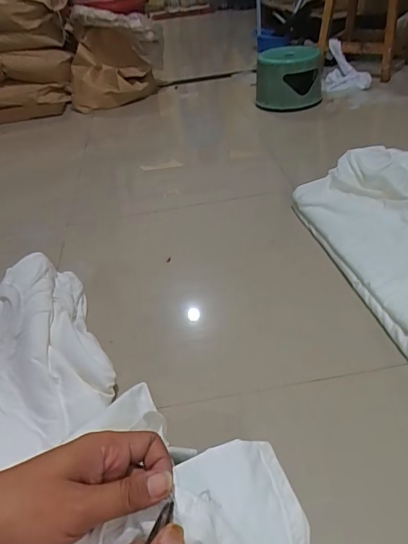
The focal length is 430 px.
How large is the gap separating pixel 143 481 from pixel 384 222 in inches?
29.84

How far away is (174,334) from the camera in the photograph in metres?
0.786

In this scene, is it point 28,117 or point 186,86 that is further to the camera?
point 186,86

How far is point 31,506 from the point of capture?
0.878ft

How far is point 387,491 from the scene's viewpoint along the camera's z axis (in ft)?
1.718

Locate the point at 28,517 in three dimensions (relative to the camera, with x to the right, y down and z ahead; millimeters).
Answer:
(-108, 151, 265)

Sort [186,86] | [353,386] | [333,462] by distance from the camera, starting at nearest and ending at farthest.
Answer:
[333,462] < [353,386] < [186,86]

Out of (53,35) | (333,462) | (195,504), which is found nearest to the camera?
(195,504)

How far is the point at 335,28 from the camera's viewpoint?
1.951m

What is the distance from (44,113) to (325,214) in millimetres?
1413

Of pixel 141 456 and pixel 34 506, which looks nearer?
pixel 34 506

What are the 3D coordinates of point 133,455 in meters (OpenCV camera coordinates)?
(-0.052, 0.137, 0.321)

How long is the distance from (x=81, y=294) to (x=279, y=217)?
1.704 feet

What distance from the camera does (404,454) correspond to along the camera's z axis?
54.7 centimetres

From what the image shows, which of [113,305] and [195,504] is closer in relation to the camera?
[195,504]

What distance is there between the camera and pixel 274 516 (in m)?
0.379

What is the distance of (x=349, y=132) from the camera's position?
1.693 meters

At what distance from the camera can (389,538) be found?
485mm

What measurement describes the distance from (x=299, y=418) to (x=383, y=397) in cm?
12.1

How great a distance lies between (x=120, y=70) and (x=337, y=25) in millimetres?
989

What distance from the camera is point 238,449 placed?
1.392ft

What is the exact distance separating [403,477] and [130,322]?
19.55 inches

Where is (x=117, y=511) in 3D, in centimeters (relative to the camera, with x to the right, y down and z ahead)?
(-5.8, 16.0, 28.7)
